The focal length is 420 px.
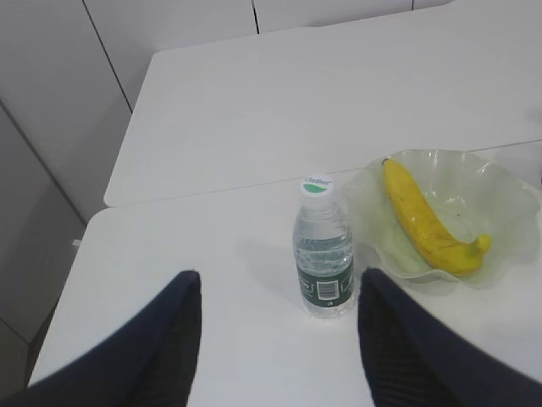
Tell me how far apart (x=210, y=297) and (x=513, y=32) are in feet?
2.601

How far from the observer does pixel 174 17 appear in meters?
1.010

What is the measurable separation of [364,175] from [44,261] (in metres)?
1.144

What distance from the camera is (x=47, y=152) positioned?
1.284 metres

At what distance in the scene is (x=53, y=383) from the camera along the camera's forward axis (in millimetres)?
67

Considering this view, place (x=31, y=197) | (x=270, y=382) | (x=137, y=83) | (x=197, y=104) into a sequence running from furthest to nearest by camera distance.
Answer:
(x=31, y=197) → (x=137, y=83) → (x=197, y=104) → (x=270, y=382)

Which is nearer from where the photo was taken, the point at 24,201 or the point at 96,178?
the point at 24,201

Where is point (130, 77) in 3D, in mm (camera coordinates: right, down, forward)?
(-378, -301, 1132)

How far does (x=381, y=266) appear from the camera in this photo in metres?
0.491

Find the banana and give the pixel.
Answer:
[425,220]

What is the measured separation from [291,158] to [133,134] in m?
0.323

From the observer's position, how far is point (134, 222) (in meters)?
0.614

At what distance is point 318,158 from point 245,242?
191mm

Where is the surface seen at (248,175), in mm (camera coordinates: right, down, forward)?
(-35, -22, 651)

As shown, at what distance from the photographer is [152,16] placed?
1.012 meters

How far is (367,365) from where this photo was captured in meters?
0.110

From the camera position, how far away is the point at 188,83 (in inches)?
35.61

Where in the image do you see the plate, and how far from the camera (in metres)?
[508,199], 0.491 metres

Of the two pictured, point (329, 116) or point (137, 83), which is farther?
point (137, 83)
